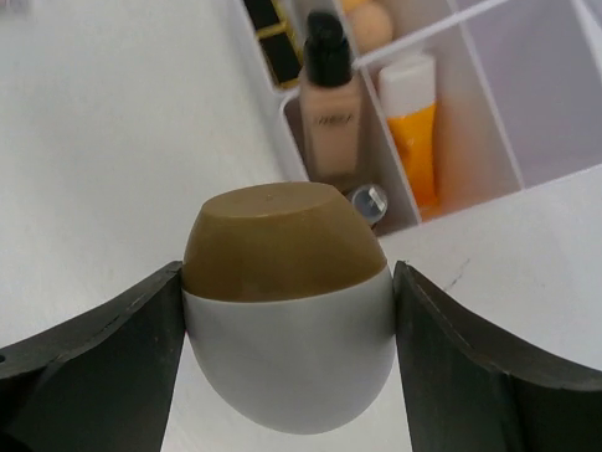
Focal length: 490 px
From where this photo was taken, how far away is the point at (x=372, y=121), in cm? 26.6cm
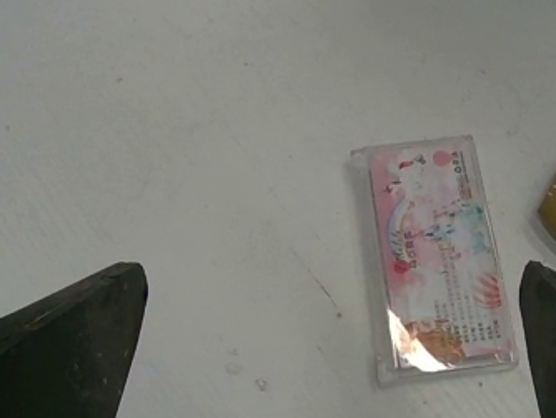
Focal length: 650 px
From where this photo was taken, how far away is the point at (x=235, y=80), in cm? 37.1cm
